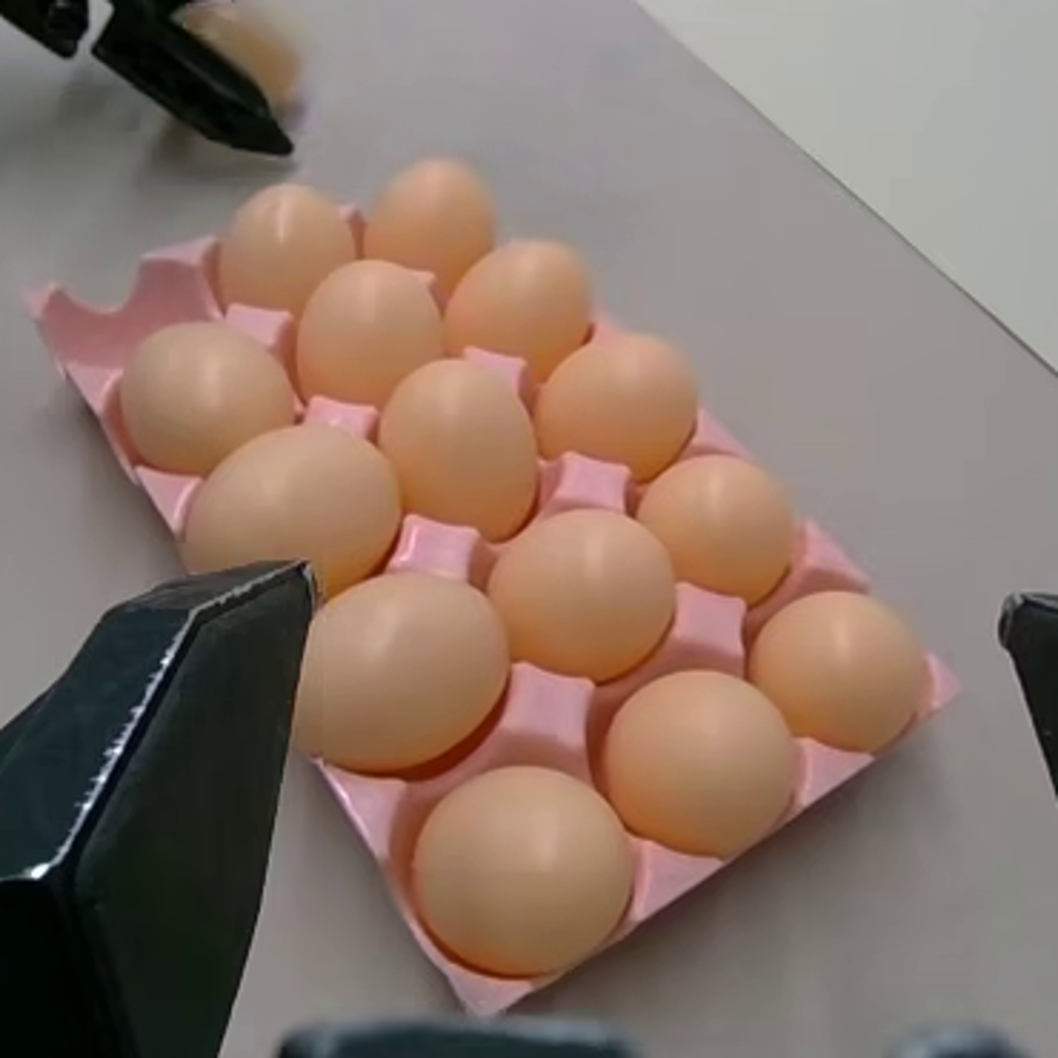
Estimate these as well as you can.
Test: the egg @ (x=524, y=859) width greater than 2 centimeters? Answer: yes
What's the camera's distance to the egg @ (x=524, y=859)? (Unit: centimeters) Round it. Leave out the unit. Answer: 21
